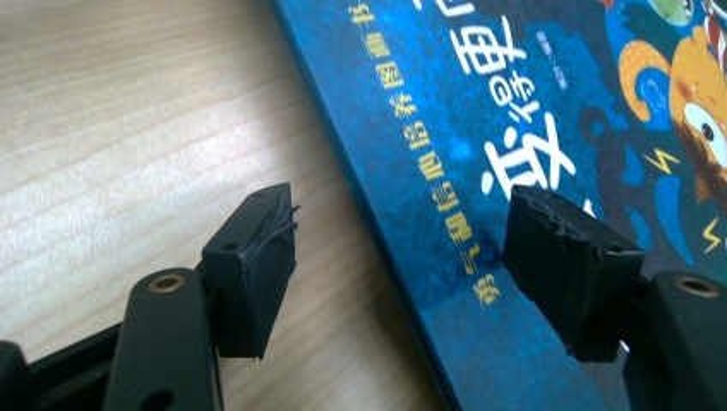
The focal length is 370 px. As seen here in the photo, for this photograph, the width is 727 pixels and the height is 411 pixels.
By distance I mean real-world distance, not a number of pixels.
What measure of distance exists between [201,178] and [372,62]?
5.9cm

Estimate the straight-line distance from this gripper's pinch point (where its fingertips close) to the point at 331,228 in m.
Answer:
0.022

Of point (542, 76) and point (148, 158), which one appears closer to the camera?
point (148, 158)

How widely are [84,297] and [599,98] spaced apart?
0.581 feet

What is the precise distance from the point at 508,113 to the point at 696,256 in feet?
0.319

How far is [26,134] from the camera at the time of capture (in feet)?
0.302

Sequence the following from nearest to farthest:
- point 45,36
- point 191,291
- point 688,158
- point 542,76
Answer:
point 191,291
point 45,36
point 542,76
point 688,158

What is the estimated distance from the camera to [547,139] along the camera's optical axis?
124 mm

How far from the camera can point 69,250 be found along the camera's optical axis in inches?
3.56

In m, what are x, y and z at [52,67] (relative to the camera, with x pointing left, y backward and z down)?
(0.082, -0.097, -0.036)

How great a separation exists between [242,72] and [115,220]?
0.187 ft

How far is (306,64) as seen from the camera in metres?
0.097

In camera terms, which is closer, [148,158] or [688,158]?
[148,158]

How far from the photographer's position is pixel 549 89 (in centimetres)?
13.0

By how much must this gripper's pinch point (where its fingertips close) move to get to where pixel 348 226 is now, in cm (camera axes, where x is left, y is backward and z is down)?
(1.5, -0.9, 0.5)

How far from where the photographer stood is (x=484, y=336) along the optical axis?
0.086m

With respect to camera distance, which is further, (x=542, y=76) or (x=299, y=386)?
(x=542, y=76)

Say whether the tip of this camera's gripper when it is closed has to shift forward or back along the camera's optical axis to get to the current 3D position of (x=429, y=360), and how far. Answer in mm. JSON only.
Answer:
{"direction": "back", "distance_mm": 24}

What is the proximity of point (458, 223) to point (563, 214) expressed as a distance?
30 mm

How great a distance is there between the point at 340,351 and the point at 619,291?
7.5cm

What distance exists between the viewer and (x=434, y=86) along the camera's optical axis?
11.1cm

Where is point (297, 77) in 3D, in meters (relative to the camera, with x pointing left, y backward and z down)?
(0.022, -0.125, -0.043)

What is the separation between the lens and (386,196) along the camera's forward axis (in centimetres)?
9.6

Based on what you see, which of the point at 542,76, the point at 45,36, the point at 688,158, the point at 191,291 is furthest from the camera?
the point at 688,158

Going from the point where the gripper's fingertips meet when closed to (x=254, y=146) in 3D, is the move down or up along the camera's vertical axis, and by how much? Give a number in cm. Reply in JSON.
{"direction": "up", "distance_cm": 2.0}

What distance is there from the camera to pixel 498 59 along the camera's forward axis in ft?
0.406

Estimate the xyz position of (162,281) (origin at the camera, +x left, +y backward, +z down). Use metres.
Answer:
(0.035, -0.065, 0.013)
